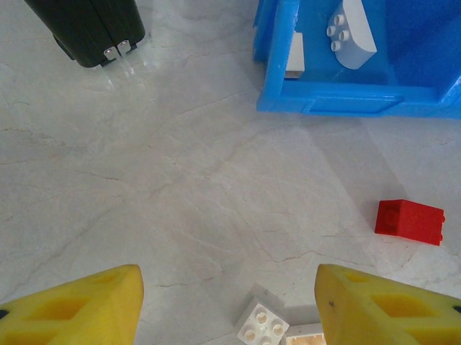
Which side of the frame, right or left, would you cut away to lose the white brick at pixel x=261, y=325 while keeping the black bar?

Right.

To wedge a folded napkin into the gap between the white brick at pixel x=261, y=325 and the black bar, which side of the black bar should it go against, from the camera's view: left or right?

Right.

